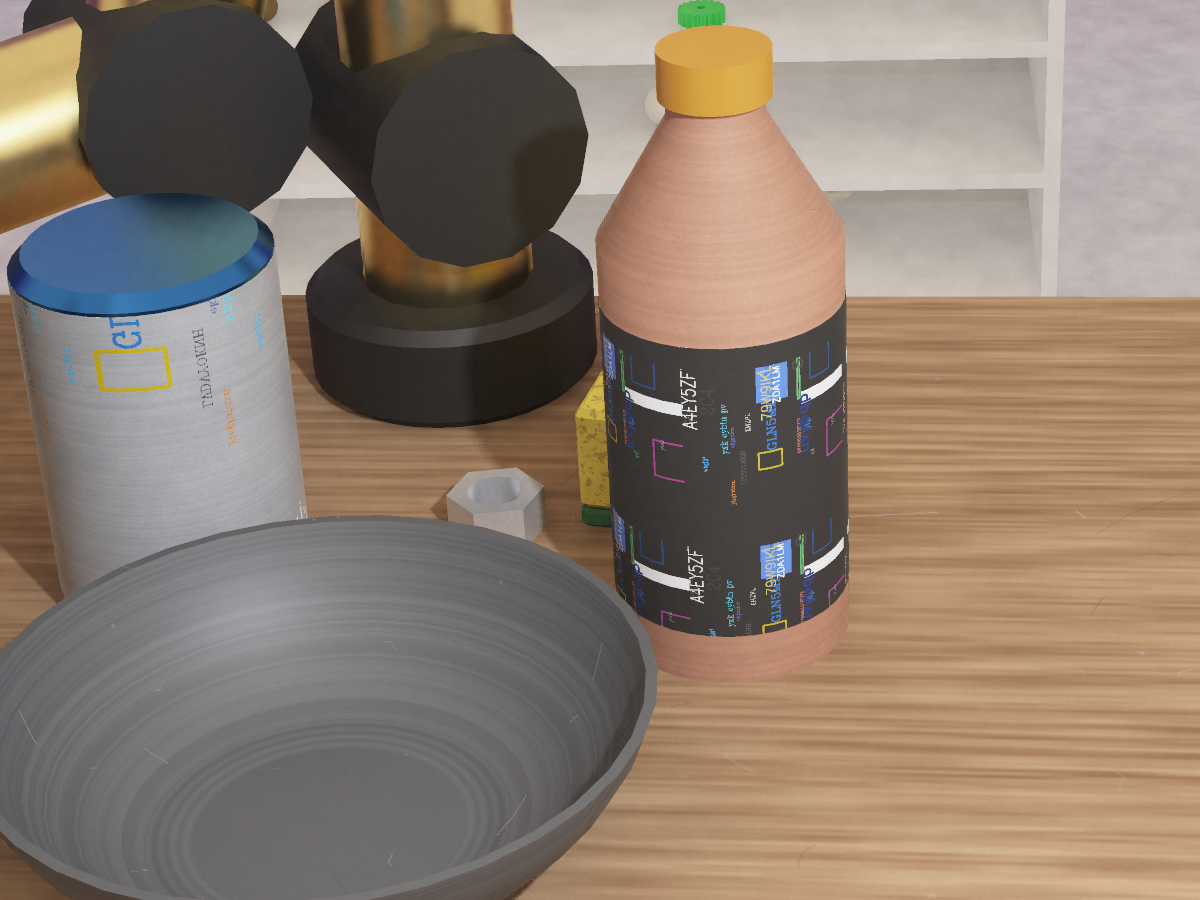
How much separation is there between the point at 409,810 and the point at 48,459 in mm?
154

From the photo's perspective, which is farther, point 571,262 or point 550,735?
point 571,262

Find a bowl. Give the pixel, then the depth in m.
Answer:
(321, 716), 0.745 m

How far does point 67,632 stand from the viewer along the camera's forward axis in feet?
2.38

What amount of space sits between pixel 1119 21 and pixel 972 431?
3021 mm

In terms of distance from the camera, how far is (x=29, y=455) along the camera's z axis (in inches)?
35.20

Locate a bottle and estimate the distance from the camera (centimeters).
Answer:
(726, 376), 71.3 centimeters

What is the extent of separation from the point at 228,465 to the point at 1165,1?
3255 mm

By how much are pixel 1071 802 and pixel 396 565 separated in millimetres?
192

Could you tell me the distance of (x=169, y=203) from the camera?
790 mm

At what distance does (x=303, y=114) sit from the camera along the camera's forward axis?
0.86m

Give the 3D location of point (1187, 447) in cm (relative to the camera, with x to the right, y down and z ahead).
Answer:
(18.2, -0.1, 85.9)

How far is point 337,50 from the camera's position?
879mm

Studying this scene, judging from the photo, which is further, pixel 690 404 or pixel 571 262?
pixel 571 262

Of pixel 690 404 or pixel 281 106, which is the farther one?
pixel 281 106

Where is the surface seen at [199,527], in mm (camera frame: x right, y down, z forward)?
(-112, 22, 773)

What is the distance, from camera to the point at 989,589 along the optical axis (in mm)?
794

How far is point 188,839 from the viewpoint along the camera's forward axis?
703 mm

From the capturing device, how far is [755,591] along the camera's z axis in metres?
0.75
